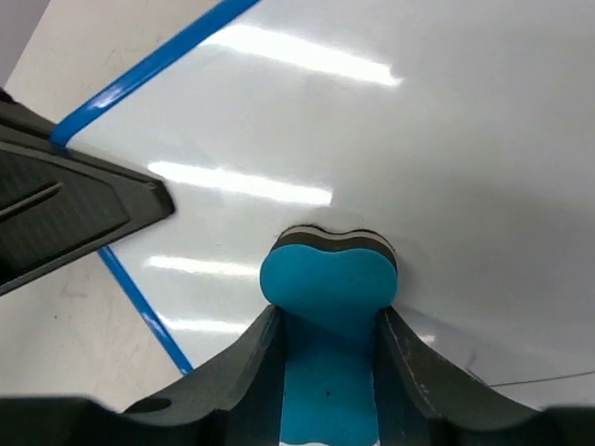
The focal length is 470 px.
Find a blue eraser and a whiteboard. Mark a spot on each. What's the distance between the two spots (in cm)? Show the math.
Blue eraser: at (328, 283), depth ~ 13.6 cm
Whiteboard: at (526, 148), depth ~ 13.2 cm
Difference in the image plane ~ 6.8 cm
Depth difference = 13.6 - 13.2 = 0.4 cm
Distance = sqrt(difference in the image plane**2 + depth difference**2) = sqrt(6.8**2 + 0.4**2) = 6.8 cm
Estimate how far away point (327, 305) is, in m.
0.14
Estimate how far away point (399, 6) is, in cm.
12.5
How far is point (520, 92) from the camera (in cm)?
12.7
